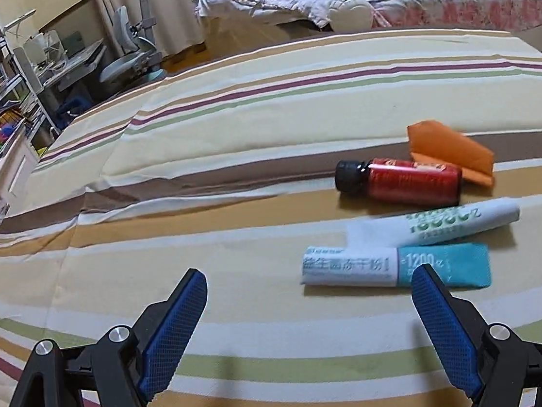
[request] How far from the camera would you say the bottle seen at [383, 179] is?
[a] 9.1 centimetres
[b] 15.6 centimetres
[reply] b
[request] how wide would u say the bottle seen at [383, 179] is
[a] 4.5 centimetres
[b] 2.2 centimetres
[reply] b
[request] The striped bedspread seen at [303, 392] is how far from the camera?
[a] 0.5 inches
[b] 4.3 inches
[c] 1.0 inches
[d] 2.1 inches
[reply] b
